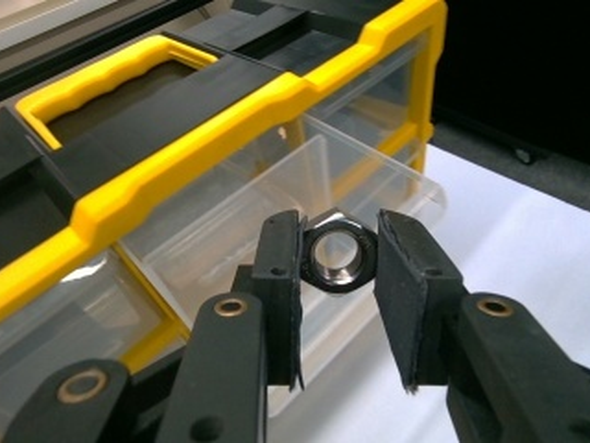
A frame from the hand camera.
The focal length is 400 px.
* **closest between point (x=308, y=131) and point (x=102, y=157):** Point (x=102, y=157).
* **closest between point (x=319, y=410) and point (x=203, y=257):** Point (x=203, y=257).
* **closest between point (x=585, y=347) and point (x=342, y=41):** Point (x=342, y=41).
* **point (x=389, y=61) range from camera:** 0.254 metres.
